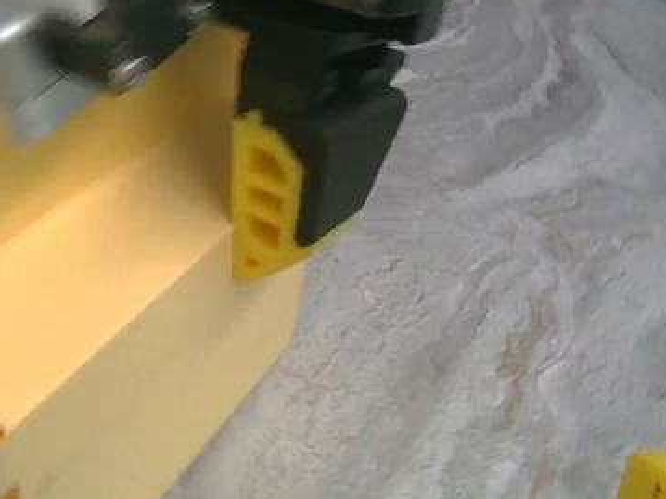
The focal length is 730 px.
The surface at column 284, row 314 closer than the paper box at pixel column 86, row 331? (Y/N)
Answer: N
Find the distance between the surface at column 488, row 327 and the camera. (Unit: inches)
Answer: 13.0 in
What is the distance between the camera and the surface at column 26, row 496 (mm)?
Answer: 158 mm
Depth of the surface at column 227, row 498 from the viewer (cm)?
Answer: 25.5 cm
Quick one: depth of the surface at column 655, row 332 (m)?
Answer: 0.343 m
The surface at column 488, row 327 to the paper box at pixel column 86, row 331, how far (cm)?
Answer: 21.0 cm
